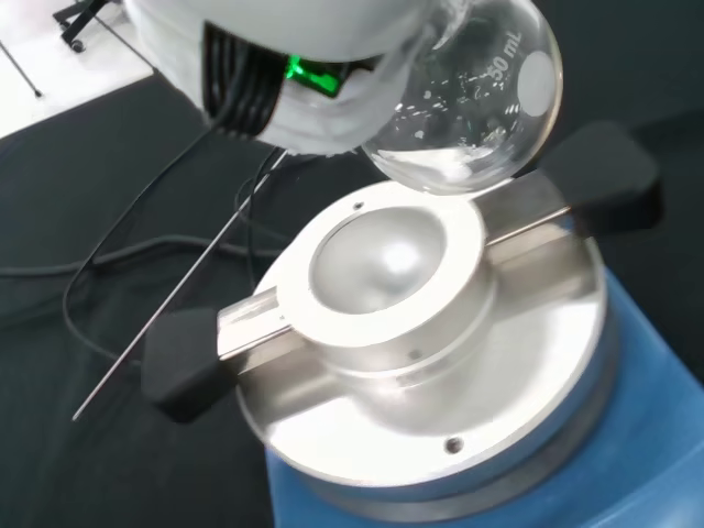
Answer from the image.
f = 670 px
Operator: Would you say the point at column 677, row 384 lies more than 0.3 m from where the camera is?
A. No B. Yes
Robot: A
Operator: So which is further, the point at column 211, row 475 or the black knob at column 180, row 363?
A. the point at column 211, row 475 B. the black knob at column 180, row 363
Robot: A
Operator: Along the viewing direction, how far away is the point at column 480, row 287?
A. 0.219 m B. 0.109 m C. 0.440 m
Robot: A
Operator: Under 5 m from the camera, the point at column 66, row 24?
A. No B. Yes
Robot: B
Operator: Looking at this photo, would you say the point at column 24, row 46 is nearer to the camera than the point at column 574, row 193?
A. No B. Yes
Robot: A
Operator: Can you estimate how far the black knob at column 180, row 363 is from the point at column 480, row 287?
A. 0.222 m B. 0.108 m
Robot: B
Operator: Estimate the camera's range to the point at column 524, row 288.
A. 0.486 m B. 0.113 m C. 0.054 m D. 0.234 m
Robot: D
